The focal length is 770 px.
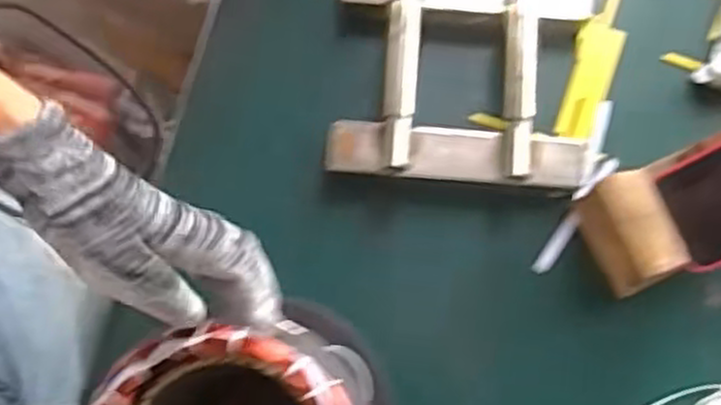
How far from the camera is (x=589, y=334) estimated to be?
1.864ft

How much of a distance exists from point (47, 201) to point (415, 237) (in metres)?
0.304

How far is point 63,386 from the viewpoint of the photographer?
1.817 feet

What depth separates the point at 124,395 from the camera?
0.401 metres

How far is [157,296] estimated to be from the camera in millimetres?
378

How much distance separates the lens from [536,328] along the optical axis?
1.885 feet

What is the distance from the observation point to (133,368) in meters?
0.400

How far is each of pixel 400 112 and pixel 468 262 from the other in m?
0.126

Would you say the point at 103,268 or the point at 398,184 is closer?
the point at 103,268

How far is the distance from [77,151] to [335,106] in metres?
0.279

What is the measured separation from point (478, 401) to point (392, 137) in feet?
0.676

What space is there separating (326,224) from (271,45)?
158mm

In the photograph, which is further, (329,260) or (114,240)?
(329,260)

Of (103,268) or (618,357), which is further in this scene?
(618,357)

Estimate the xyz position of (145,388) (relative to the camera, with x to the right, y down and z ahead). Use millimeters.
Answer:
(-115, 101, 419)

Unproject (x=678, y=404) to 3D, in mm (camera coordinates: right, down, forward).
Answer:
(237, 150, 548)

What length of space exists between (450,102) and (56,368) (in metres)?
0.356

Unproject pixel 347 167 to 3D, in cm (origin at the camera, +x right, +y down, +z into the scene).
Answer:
(-0.9, -2.6, 57.8)

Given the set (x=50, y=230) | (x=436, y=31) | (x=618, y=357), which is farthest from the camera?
(x=436, y=31)

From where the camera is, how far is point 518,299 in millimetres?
580

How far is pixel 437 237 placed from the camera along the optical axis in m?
0.597

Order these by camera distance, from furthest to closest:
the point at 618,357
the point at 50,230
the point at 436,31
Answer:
the point at 436,31, the point at 618,357, the point at 50,230

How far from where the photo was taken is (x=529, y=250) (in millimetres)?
588
